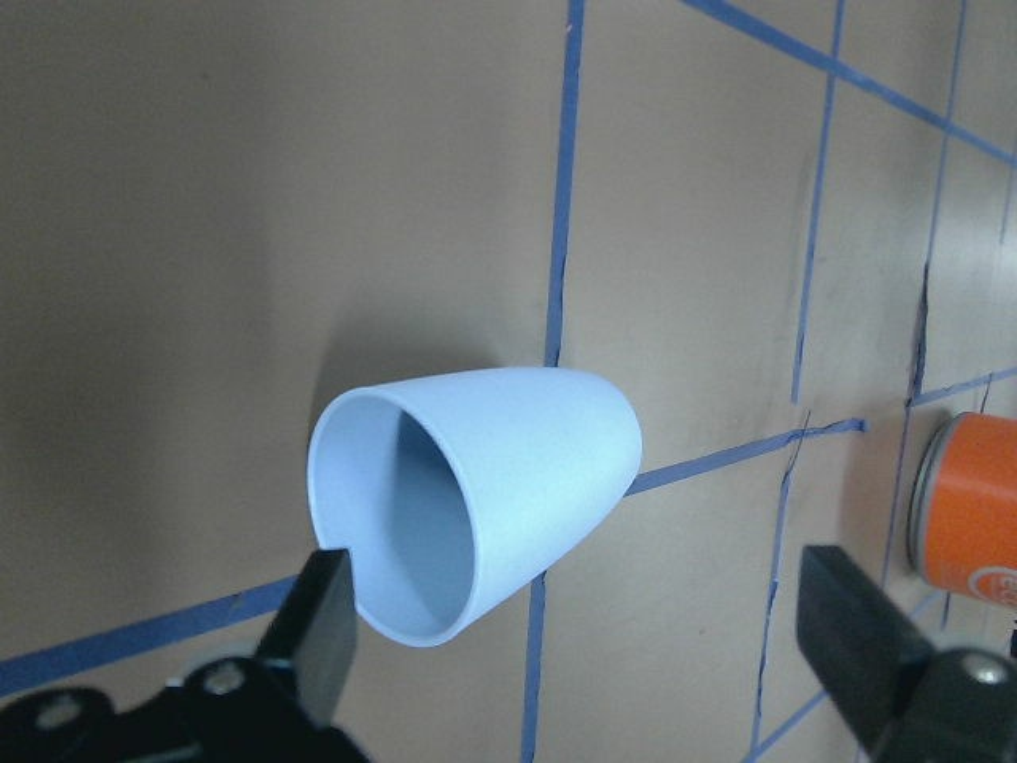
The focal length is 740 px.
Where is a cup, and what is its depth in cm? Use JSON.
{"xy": [418, 504], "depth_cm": 26.0}
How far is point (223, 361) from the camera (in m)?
0.223
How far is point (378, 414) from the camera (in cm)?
24.2
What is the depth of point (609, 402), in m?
0.269
